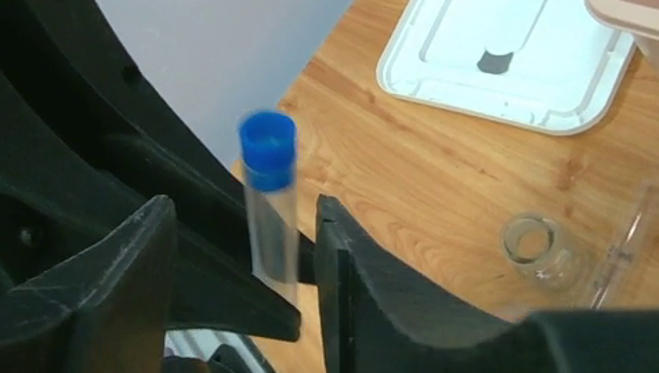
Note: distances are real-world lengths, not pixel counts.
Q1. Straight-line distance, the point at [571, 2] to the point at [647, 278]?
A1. 241 mm

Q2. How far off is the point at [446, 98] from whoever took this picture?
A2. 548 mm

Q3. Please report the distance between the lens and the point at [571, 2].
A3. 518 mm

